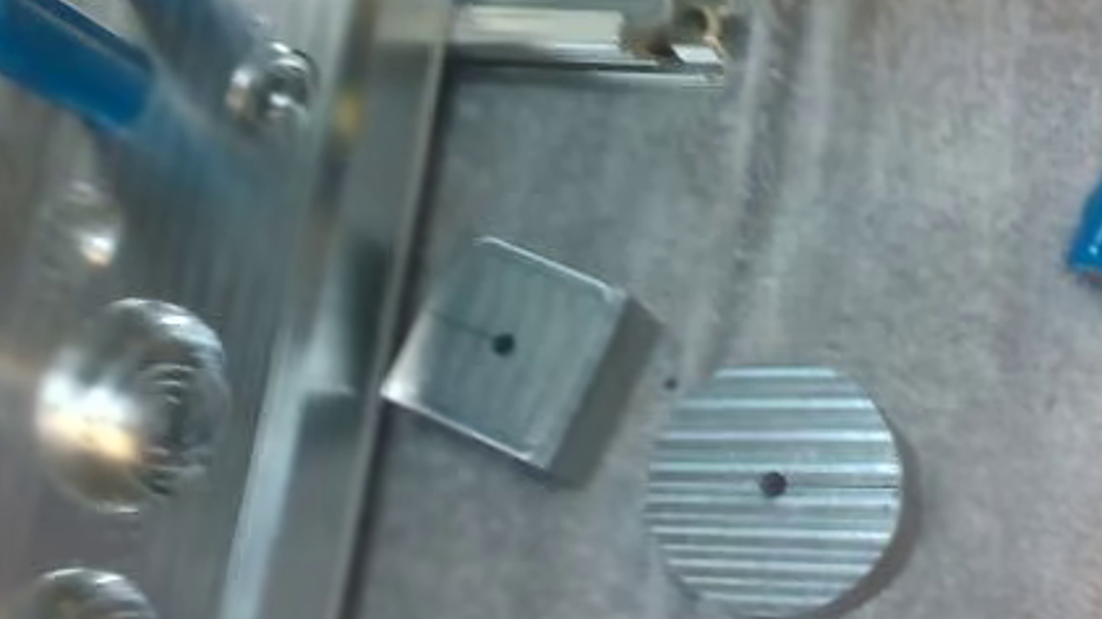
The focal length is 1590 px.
Horizontally in the camera view, the space between the small square metal block located at (523, 351) and the round ribbed metal disc lies on which side of the small square metal block located at (523, 351), right or left? Right.
To slide the small square metal block located at (523, 351) until it touches the round ribbed metal disc, which way, right or left, must the small square metal block located at (523, 351) be pushed as seen in the image? Right.
